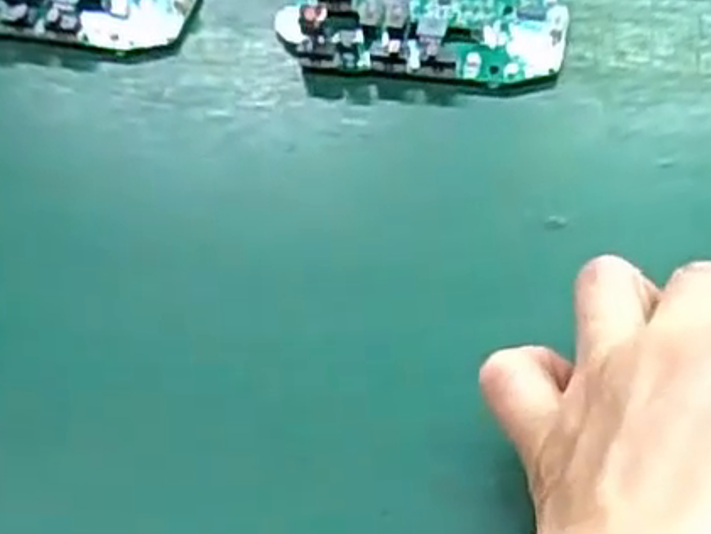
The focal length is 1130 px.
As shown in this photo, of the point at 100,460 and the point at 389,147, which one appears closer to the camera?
the point at 100,460

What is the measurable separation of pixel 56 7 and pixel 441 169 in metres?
0.15

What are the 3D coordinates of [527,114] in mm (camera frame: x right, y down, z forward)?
(57, -51, 374)

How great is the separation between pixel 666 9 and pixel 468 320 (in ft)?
0.42

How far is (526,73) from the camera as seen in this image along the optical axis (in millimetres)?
377

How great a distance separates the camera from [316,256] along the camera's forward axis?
365 millimetres

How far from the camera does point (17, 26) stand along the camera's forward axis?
0.41 metres

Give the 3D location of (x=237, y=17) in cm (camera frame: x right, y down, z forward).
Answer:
(-4.1, -8.8, 41.0)

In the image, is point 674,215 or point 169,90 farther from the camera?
point 169,90

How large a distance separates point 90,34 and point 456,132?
0.14 meters

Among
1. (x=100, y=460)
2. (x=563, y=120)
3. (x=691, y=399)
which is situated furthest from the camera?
(x=563, y=120)

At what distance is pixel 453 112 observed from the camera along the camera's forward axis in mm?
378

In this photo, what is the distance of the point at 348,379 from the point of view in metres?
0.35

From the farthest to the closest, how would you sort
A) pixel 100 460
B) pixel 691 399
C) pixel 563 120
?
pixel 563 120 → pixel 100 460 → pixel 691 399

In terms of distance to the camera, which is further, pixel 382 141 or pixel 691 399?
pixel 382 141

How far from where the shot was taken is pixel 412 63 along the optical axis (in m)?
0.38

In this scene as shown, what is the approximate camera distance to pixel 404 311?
363mm

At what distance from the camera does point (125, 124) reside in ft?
1.28

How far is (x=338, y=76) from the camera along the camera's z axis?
38.7cm

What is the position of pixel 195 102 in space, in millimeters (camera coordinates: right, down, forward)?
(-54, -55, 391)

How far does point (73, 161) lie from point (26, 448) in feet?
0.33

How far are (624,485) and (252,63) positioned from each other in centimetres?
22.9
